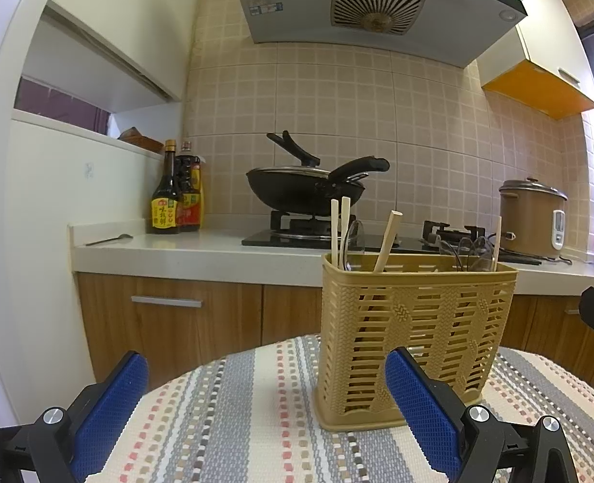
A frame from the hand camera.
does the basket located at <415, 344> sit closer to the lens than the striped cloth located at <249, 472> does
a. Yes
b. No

b

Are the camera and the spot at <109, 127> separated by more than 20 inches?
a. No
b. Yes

b

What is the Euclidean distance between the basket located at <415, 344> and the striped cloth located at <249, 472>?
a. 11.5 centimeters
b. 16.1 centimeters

b

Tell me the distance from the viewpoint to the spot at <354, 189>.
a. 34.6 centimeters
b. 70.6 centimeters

b

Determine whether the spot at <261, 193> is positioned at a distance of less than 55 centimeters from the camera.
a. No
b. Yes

a

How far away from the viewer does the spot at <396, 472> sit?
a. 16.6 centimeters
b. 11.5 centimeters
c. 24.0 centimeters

a

